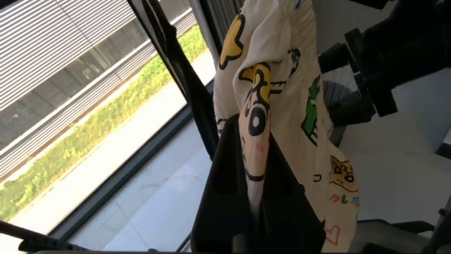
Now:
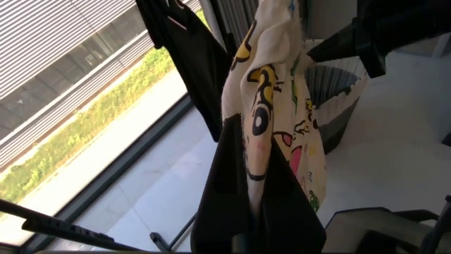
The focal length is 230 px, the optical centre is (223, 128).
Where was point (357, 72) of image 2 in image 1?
[350, 84]
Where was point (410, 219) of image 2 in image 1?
[409, 230]
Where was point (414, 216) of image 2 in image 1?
[411, 228]
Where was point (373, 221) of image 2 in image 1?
[372, 233]
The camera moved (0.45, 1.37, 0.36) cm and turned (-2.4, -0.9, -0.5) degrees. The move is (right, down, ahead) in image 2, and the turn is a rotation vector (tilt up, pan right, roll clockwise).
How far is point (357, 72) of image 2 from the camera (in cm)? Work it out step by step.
Match in image 1: (350, 84)
Lens distortion: small
With the camera's turn undone = (350, 84) rotated by (2.4, 0.9, 0.5) degrees = (356, 75)
Parallax in y = 75 - 72 = 3 px, too small to triangulate
Estimated depth ~ 108.6 cm
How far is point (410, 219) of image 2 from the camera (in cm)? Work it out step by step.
Match in image 1: (409, 230)
Lens distortion: small
With the camera's turn undone = (409, 230) rotated by (2.4, 0.9, 0.5) degrees = (411, 222)
Parallax in y = 222 - 219 = 3 px, too small to triangulate
Estimated depth ~ 77.4 cm
